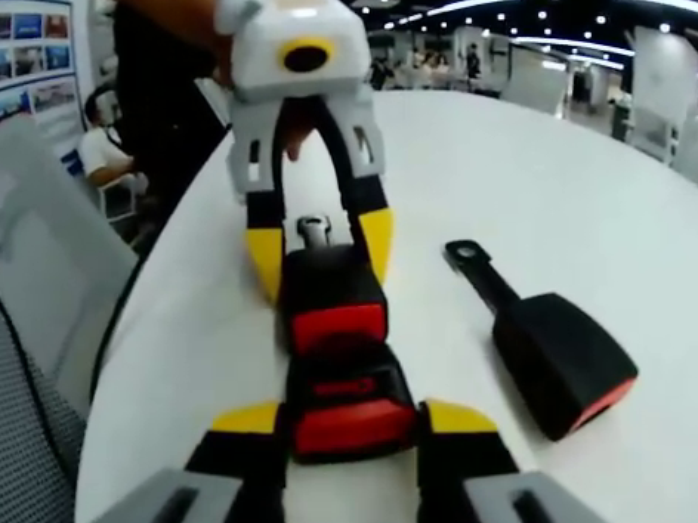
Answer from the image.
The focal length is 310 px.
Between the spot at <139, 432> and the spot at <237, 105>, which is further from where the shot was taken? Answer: spot at <237, 105>
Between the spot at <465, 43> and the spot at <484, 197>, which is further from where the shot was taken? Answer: spot at <465, 43>
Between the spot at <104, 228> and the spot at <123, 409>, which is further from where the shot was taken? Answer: spot at <104, 228>
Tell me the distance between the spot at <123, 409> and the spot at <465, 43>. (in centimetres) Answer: 619.4
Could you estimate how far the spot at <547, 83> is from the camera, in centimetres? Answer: 385.0
